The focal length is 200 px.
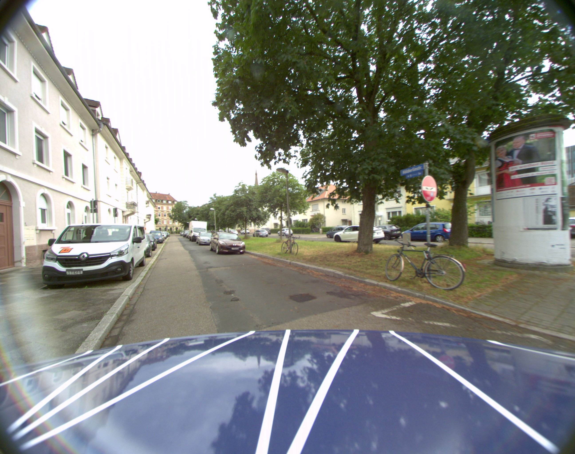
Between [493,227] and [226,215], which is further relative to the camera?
[226,215]

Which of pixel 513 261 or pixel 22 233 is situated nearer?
pixel 513 261

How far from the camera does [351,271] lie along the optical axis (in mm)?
6638

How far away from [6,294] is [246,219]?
22.2 metres

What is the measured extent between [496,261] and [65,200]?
2036cm

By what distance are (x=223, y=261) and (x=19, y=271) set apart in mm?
7760

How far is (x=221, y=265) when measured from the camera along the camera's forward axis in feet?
31.4

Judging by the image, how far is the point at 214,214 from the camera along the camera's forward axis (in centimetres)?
3332

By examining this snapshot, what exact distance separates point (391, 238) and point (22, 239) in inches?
1012

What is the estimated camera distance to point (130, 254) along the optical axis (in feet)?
22.6

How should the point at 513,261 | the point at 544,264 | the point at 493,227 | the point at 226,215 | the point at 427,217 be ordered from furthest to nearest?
the point at 226,215 > the point at 427,217 > the point at 493,227 > the point at 513,261 > the point at 544,264

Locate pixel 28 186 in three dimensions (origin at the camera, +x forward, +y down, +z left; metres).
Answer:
(8.85, -1.86, 11.40)

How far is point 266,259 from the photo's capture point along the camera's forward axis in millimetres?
10938

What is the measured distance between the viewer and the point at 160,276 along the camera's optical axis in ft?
25.4

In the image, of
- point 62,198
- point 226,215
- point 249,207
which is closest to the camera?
point 62,198

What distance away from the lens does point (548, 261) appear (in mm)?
5128

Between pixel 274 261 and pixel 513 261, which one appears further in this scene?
pixel 274 261

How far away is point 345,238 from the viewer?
17.9m

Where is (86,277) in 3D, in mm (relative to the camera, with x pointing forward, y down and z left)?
(5501, 1315, 5495)

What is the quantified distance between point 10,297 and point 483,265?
13895mm

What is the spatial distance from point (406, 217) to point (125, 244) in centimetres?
2464

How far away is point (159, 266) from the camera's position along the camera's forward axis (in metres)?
10.0

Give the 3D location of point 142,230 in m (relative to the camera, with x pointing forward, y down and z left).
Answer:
(9.85, 0.07, 7.12)
